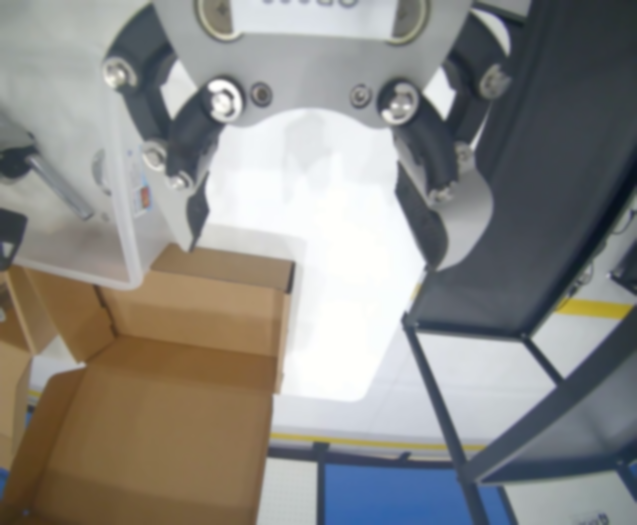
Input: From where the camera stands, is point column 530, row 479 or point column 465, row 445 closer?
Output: Point column 530, row 479
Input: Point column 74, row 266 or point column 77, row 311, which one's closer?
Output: Point column 74, row 266
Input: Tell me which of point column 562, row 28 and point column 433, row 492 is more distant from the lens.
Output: Point column 433, row 492
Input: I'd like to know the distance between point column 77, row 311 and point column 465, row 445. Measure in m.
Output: About 2.345 m
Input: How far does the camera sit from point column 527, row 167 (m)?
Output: About 0.406 m
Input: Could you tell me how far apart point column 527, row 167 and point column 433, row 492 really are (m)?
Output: About 2.005 m
